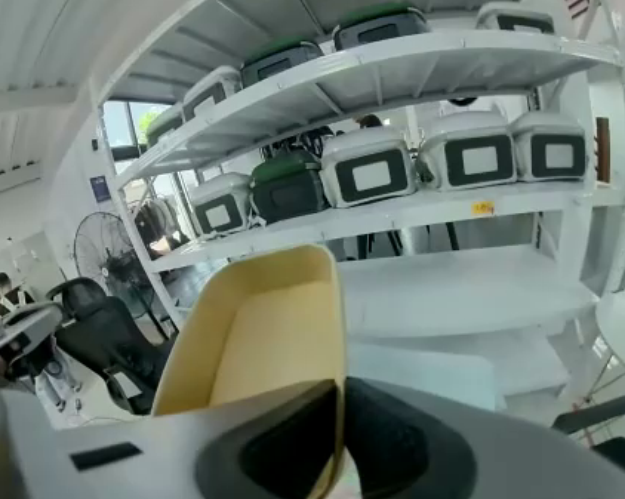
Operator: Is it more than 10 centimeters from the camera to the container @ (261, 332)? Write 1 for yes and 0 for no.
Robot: 1
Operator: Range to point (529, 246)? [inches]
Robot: 35.4 inches
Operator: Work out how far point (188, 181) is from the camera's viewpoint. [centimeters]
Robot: 491.7 centimeters
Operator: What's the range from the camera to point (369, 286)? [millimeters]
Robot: 989 millimeters
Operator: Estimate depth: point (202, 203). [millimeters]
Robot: 945 millimeters
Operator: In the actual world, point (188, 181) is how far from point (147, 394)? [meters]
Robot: 5.049 meters
